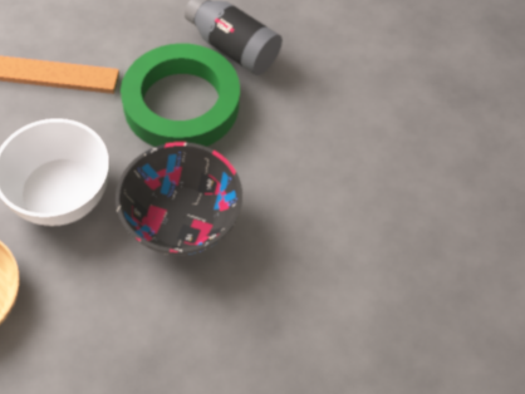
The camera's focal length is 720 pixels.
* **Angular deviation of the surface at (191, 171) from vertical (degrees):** 35
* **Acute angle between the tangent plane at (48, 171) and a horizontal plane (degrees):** 0
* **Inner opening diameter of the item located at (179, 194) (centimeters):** 10.1
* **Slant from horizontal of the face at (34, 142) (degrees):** 73
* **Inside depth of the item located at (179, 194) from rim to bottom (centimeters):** 3.7
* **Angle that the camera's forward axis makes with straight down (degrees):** 31
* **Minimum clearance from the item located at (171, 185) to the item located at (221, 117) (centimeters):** 2.5
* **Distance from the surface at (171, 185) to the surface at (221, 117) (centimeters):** 8.1
